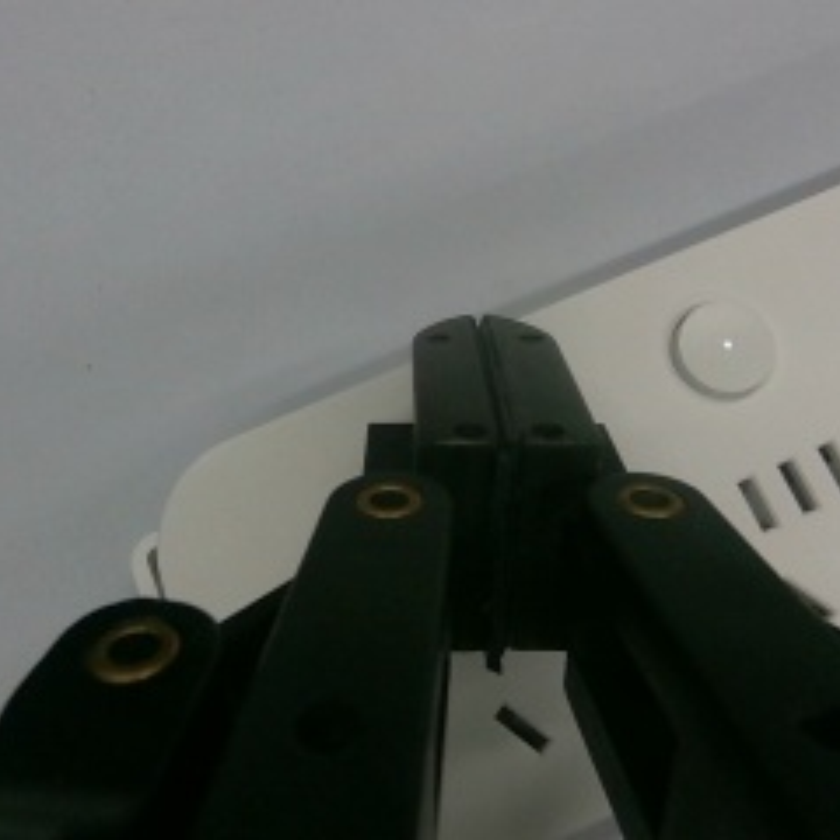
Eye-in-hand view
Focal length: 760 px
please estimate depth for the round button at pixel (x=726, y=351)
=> 111 millimeters
